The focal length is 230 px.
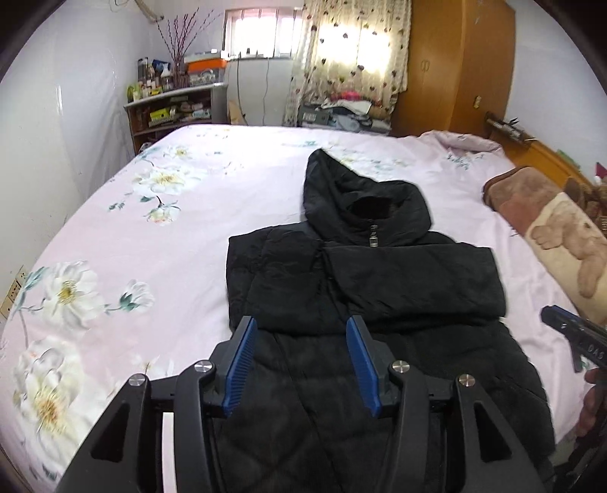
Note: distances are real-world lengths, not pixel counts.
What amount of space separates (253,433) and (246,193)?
0.47 meters

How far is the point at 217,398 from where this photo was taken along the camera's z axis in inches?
2.45

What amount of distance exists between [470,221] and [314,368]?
62.8 centimetres

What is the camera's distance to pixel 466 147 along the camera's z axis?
88.1cm

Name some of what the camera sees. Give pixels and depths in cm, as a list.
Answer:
- black hooded jacket [364, 281]: 31.2 cm
- bed [159, 235]: 37.4 cm

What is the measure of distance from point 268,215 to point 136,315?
0.994ft

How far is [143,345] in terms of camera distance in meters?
0.24

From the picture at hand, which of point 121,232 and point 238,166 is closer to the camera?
point 121,232

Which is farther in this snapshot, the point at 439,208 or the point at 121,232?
the point at 439,208

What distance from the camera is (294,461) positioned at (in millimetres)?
148

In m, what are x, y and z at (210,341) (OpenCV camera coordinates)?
(-0.110, 0.099, 0.261)

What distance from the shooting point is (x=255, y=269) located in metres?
0.31

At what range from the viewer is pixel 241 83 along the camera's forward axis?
139.4 centimetres

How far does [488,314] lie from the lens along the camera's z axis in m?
0.29

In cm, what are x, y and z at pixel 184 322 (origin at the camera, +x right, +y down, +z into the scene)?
(-15.0, 8.2, 27.3)

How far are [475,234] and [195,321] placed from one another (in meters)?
0.67

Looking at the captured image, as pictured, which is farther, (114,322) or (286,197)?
(286,197)

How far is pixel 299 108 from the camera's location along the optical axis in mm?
1453
